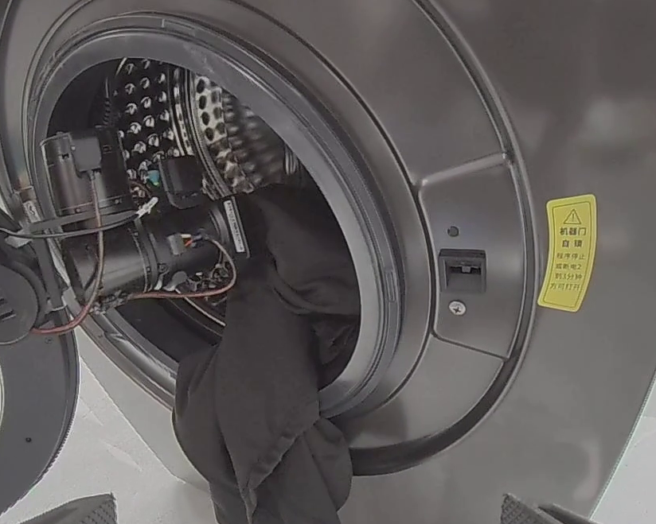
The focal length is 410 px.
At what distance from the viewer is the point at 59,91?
0.230m

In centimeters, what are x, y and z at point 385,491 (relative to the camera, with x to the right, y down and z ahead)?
(5.4, 20.3, 33.4)

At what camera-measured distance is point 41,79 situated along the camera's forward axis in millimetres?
235

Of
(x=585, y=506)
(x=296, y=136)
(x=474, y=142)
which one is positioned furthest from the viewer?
(x=585, y=506)

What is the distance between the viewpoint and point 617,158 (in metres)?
0.130

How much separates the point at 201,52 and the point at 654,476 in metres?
0.716

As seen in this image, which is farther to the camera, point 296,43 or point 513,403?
point 513,403

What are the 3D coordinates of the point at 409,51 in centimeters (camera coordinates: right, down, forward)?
(3.1, -8.0, 14.7)

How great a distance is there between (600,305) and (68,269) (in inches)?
11.35

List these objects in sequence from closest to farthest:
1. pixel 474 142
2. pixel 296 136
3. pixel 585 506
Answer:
pixel 474 142
pixel 296 136
pixel 585 506

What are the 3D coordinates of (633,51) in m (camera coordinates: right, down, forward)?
(0.099, -0.070, 0.110)

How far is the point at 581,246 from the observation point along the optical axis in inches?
6.02

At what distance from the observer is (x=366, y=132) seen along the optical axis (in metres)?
0.178

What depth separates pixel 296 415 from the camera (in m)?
0.288

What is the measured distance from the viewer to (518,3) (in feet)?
0.388

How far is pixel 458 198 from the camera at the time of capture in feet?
0.574

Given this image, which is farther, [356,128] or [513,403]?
[513,403]

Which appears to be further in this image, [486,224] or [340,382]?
[340,382]

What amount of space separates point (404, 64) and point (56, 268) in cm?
22.7

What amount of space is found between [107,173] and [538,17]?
9.35 inches

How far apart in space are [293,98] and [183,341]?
1.004ft

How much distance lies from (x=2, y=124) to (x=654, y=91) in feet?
1.394

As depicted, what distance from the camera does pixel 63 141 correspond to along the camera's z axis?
0.701 ft
